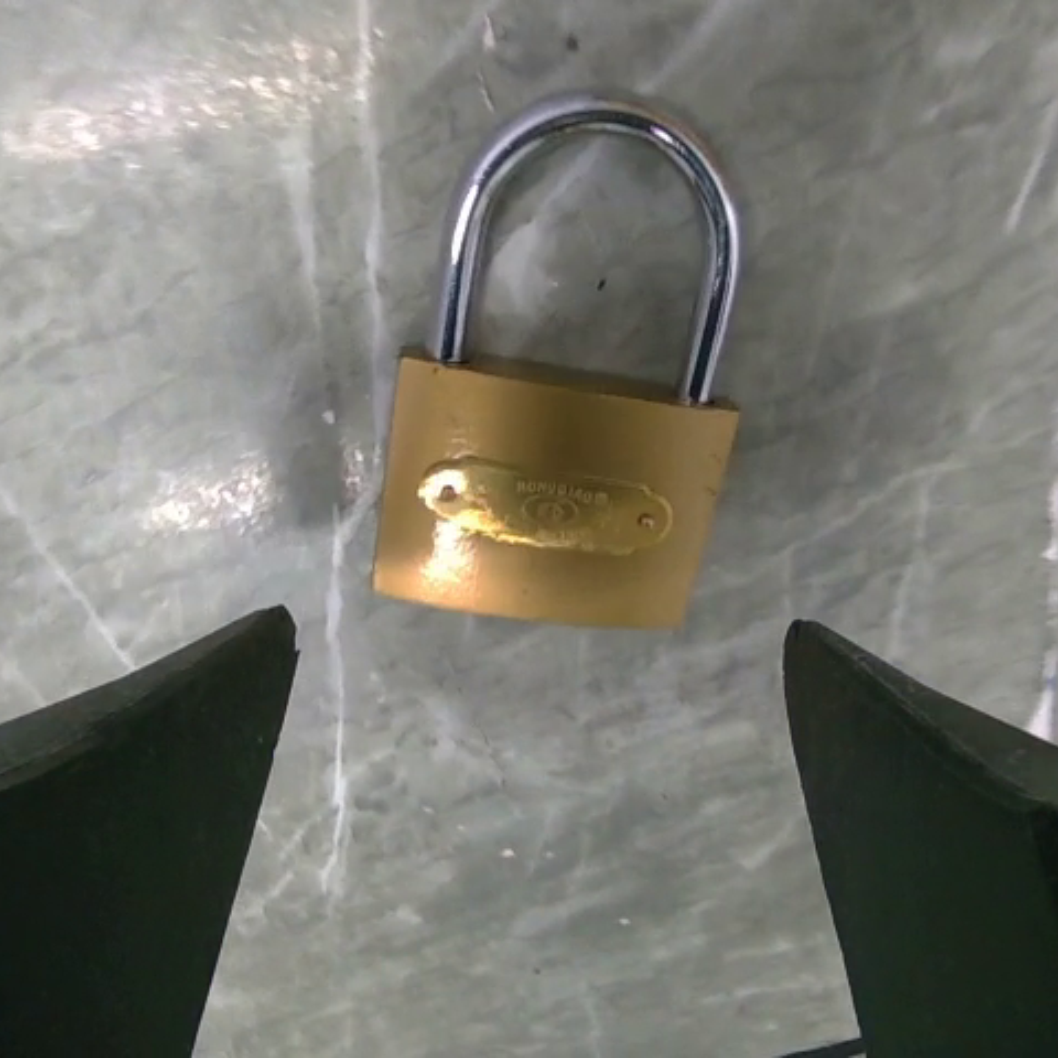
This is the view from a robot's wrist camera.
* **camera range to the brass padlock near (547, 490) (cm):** 16.7
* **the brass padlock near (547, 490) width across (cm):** 5.4
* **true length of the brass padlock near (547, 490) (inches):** 3.9
